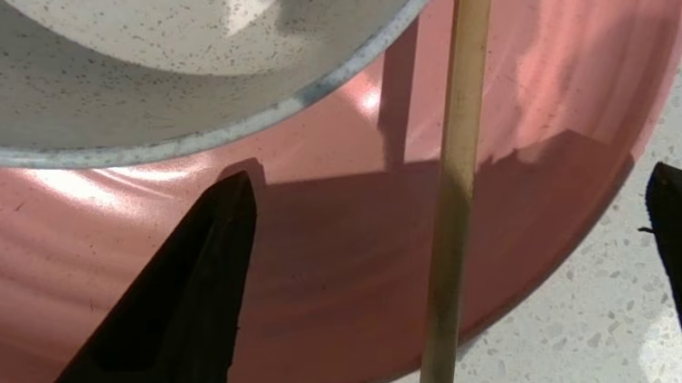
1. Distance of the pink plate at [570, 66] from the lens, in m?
0.138 meters.
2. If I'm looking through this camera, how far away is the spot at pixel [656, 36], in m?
0.122 meters.
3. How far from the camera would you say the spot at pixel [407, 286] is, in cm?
13.8 centimeters.
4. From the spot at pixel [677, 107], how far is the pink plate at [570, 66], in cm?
4.8 centimeters.
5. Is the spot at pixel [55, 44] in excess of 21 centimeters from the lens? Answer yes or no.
No.
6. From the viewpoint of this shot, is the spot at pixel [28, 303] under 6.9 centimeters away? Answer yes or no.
No.
